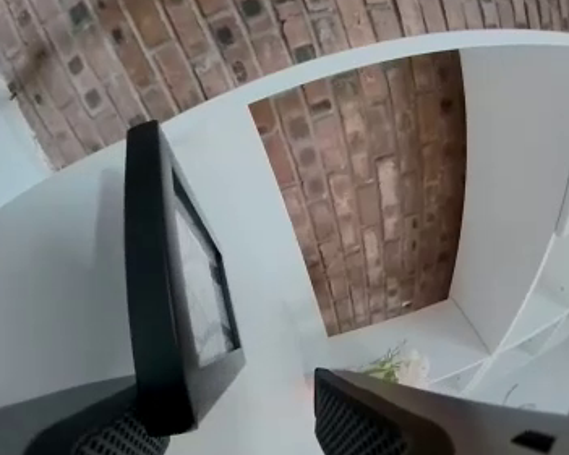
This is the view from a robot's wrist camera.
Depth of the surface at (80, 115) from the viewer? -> Somewhere near 0.394m.
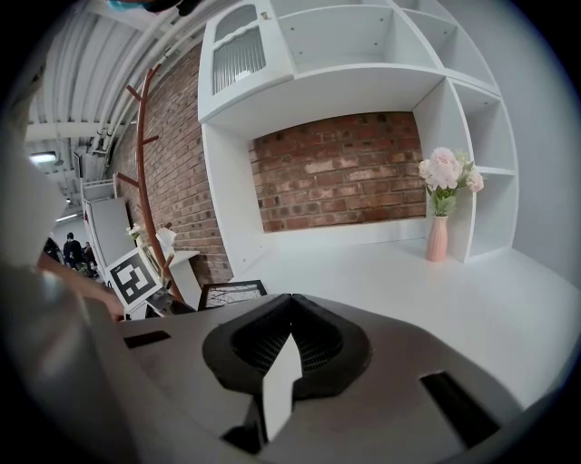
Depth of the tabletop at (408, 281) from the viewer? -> Somewhere near 0.254m.
